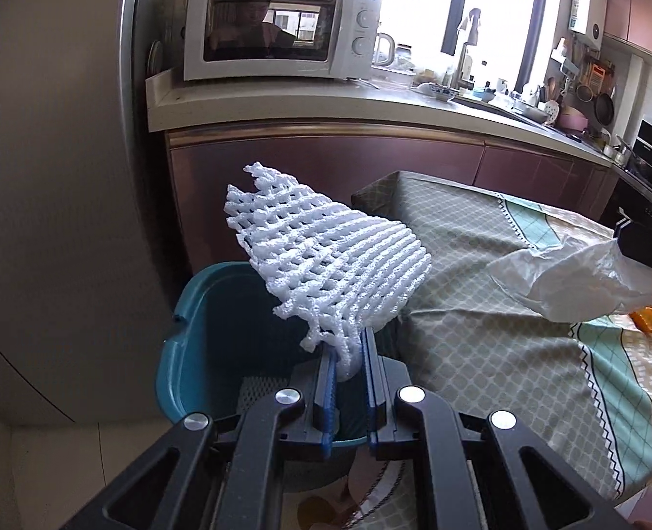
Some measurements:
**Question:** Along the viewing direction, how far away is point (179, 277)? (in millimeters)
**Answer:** Measured from the camera, point (179, 277) is 599 mm away.

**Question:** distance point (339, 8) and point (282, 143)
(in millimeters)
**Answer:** The real-world distance between point (339, 8) and point (282, 143) is approximately 366 mm.

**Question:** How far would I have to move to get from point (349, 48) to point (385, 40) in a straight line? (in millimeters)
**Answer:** The actual distance between point (349, 48) and point (385, 40) is close to 415 mm.

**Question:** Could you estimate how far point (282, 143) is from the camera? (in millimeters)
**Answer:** The photo places point (282, 143) at a depth of 482 mm.

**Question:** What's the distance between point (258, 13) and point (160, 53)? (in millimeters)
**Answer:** Point (160, 53) lies at a distance from point (258, 13) of about 228 mm.

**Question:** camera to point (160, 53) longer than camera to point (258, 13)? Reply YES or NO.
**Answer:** NO

